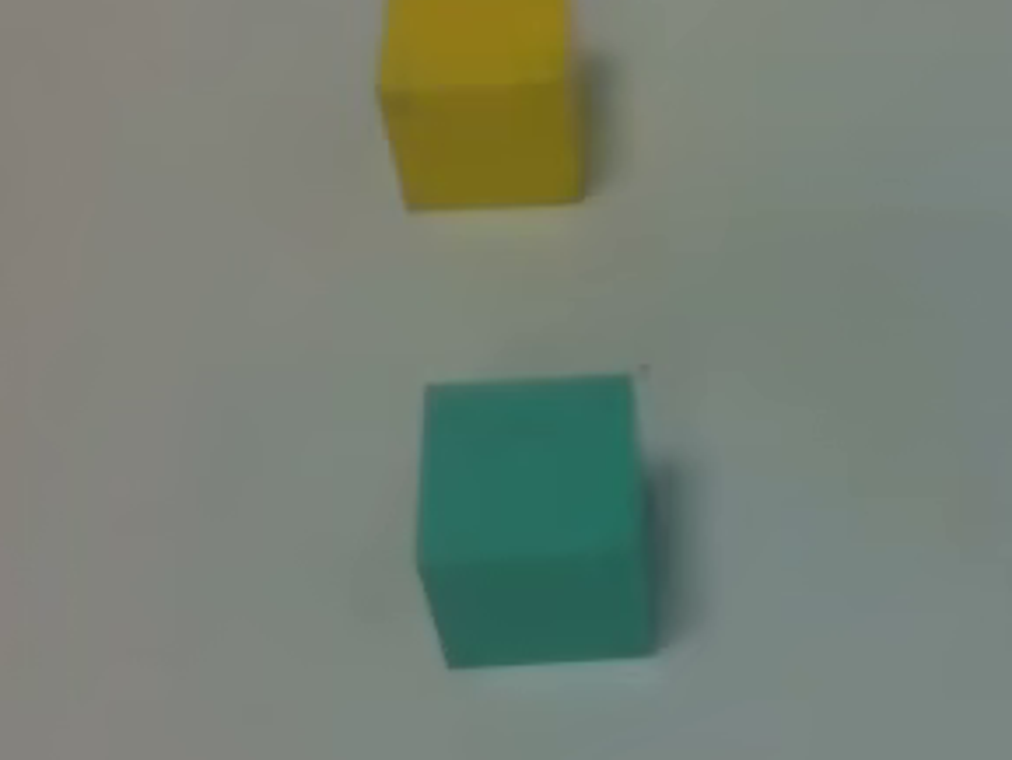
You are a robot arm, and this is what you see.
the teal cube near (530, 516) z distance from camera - 373 millimetres.
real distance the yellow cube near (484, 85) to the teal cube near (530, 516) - 116 millimetres.
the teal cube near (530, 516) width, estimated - 41 millimetres.
